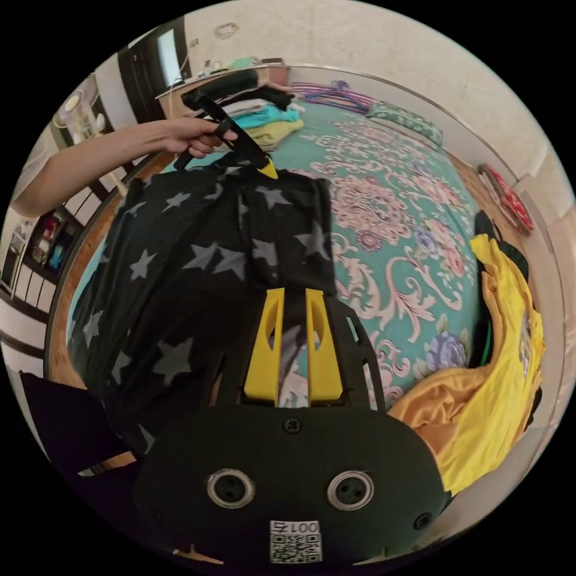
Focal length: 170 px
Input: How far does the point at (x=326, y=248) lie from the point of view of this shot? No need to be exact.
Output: 29 cm.
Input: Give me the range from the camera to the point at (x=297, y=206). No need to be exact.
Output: 32 cm.
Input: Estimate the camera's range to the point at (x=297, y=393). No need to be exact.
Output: 22 cm.
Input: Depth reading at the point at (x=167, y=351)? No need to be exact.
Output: 21 cm.
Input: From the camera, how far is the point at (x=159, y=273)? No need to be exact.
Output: 26 cm.
